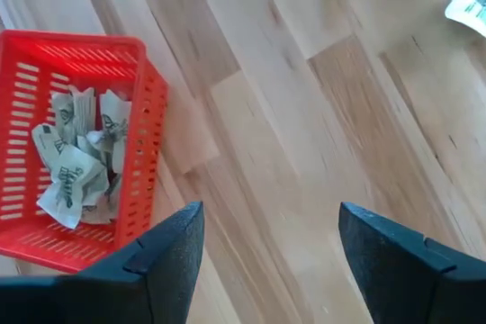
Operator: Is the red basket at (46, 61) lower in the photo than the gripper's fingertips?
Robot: No.
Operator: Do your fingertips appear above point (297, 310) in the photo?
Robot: Yes.
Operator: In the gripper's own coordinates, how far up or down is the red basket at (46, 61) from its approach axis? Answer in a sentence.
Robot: For the arm to point straight at the red basket, its up/down shift in the gripper's own frame is 5.1 centimeters up.
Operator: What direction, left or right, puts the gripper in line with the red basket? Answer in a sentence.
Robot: To center on the red basket, the arm must translate left.
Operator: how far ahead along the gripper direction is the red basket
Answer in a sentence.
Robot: The red basket lies ahead of the gripper tips, along the gripper axis, by 14.1 centimeters.
